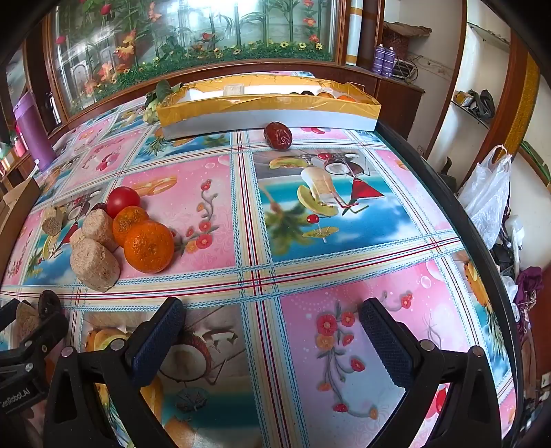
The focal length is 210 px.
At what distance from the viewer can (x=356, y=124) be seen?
240 millimetres

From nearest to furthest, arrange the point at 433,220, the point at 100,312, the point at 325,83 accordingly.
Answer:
the point at 100,312 → the point at 433,220 → the point at 325,83

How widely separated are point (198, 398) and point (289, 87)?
45.4 cm

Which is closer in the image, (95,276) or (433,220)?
(95,276)

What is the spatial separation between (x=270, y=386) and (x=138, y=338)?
0.067m

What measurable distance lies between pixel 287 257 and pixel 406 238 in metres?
0.096

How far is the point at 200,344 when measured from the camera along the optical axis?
0.327 feet

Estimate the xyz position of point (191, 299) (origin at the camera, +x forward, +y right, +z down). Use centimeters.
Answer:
(11.5, -4.7, 3.7)

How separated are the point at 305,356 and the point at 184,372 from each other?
0.066 metres

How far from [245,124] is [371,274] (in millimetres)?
214

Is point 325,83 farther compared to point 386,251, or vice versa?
point 325,83

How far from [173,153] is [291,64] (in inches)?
44.21

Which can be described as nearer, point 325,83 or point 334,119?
point 334,119

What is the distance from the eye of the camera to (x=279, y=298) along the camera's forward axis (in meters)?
0.117

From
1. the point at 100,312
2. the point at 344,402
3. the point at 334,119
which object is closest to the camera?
the point at 344,402

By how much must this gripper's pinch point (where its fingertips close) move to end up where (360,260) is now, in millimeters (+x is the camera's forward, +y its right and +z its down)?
(2, 57, -22)

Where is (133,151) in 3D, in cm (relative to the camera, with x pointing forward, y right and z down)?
(22.3, -18.8, -11.7)

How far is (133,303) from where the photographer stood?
0.364 ft

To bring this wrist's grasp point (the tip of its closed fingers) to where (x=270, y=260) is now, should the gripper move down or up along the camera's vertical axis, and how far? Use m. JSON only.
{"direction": "up", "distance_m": 0.022}

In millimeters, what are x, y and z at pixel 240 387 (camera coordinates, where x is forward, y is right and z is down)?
(87, -16, 76)

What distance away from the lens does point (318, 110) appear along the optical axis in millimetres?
220

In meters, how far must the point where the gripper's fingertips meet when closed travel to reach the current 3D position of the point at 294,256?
0.028

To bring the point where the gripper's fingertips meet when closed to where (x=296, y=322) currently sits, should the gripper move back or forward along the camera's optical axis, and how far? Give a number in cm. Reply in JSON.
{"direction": "back", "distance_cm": 2.1}

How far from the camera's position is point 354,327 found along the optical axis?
105mm

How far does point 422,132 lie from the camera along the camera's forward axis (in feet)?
3.450

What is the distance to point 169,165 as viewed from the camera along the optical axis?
0.642ft

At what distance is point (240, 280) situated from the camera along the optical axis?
0.124 metres
